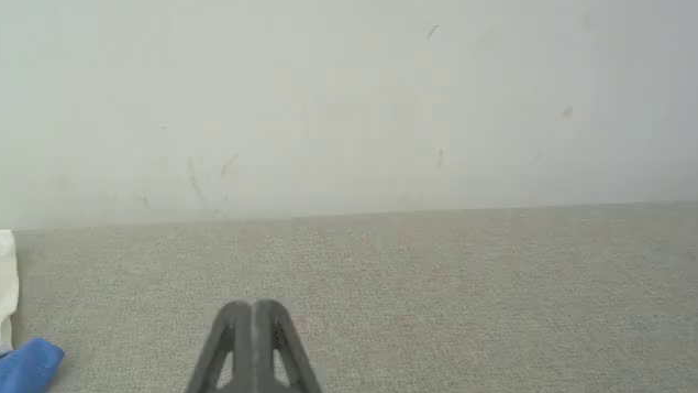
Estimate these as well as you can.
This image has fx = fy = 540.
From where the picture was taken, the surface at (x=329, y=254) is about 40.4 centimetres away.
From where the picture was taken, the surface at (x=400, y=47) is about 55.0 centimetres away.
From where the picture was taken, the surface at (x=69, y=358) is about 29.0 centimetres away.
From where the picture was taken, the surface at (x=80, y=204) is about 57.4 centimetres away.
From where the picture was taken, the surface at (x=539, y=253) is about 41.5 centimetres away.
